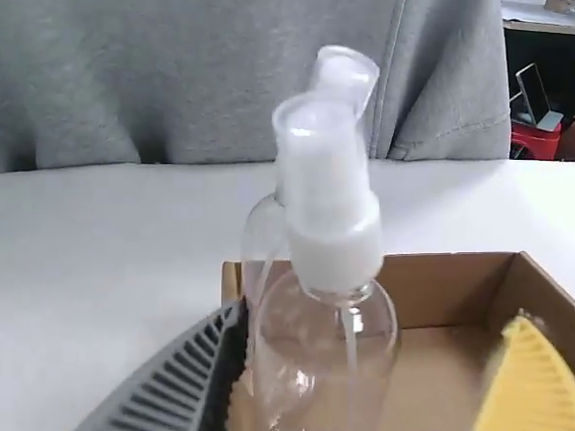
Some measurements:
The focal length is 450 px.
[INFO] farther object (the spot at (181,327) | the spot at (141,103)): The spot at (141,103)
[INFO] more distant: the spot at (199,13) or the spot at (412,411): The spot at (199,13)
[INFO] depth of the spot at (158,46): 308 millimetres
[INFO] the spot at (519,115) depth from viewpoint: 1491 millimetres
